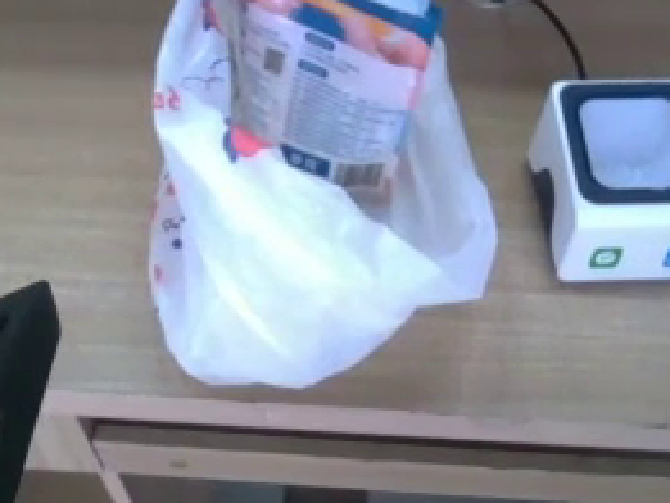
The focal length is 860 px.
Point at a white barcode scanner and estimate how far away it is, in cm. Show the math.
Pixel: (630, 186)
Edge pixels: (631, 80), (631, 278)
Size in pixels = 278 - 80 = 198 px
Physical size: about 11.5 cm
Distance = focal length * physical size / size in pixels = 860 * 11.5 / 198 = 49.9 cm
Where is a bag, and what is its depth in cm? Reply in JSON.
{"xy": [293, 273], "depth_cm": 37.7}
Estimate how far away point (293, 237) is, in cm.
37.3
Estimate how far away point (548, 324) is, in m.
0.477
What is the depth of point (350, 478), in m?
0.550
